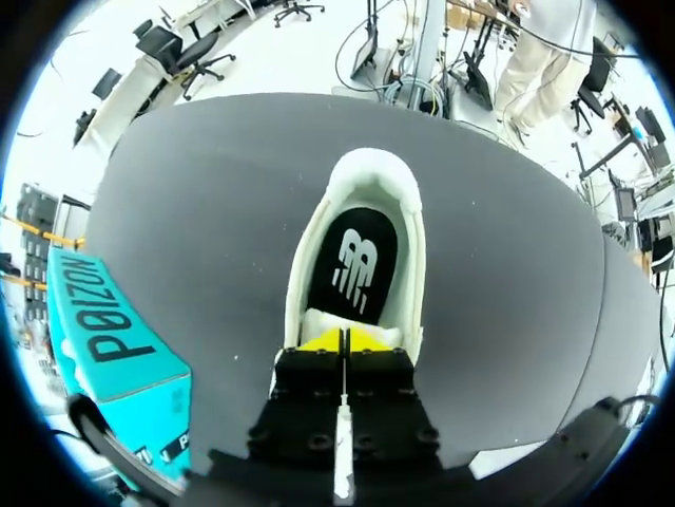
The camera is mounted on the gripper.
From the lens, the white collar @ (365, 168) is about 107 millimeters away.
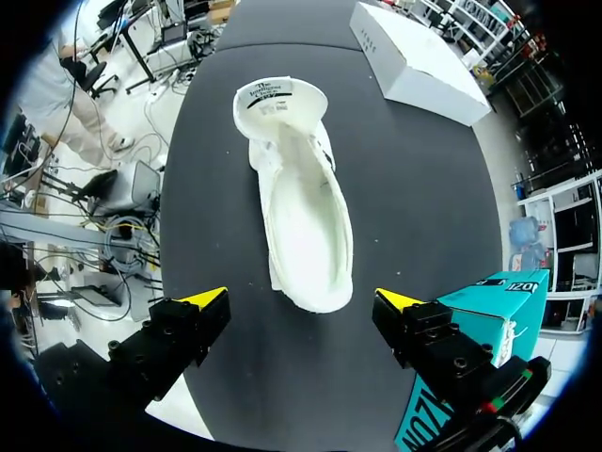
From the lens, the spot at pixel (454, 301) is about 225 millimeters away.
